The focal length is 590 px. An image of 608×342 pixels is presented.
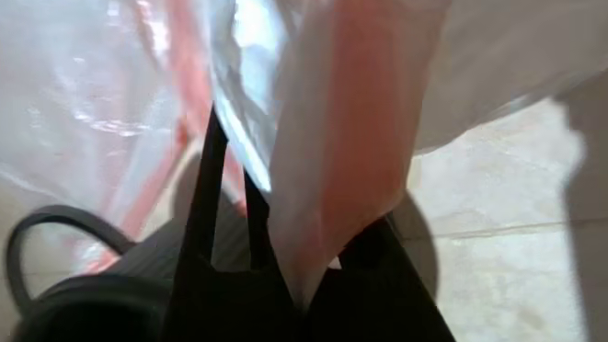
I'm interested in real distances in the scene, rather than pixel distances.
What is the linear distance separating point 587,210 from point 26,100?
0.570 meters

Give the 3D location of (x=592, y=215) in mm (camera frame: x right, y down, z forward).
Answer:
(225, 33, 507)

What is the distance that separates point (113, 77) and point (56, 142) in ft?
0.421

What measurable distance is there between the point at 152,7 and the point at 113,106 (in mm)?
128

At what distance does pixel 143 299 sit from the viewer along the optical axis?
1.085ft

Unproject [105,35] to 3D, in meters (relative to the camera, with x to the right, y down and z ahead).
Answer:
(-0.204, -0.138, 0.569)

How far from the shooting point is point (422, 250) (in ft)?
1.876

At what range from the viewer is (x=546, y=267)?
0.539m

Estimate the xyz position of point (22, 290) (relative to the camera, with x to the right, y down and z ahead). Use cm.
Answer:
(-39.8, 17.1, 79.8)

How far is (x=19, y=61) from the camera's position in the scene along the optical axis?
613 mm

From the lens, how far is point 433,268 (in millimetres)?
575

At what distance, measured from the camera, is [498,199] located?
1.726 feet

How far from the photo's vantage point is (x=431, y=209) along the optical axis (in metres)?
0.549

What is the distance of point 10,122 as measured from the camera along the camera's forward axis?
2.173 ft

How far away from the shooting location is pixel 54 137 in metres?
0.653
